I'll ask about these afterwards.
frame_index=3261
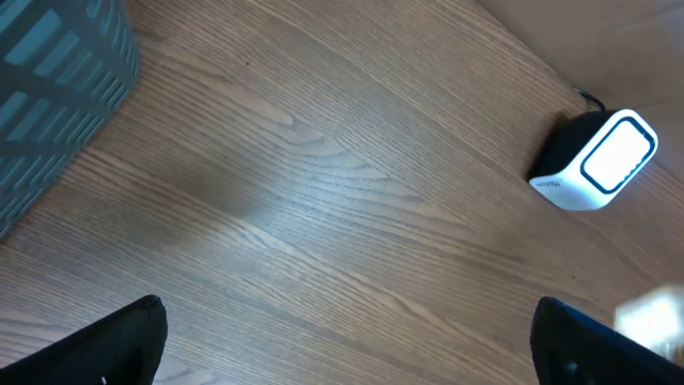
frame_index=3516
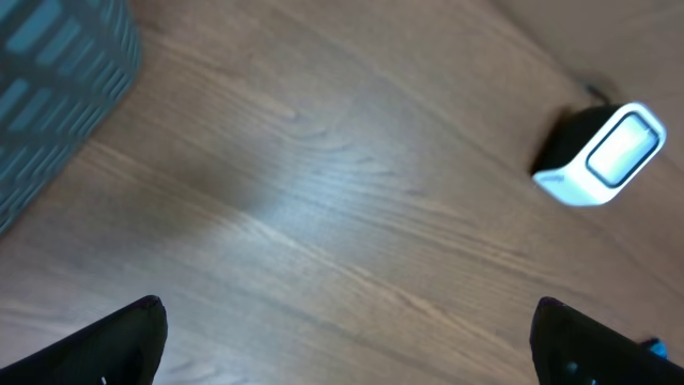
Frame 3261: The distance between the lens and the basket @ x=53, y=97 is 19.4 cm.
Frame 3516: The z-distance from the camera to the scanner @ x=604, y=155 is 42.5 cm.
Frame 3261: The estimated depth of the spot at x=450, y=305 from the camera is 45.8 cm.
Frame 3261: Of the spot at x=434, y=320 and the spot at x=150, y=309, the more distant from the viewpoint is the spot at x=434, y=320.
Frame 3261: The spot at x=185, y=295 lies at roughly 35.5 cm from the camera.
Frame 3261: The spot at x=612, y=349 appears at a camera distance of 6.4 cm.
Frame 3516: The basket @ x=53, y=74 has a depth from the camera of 17.8 cm.
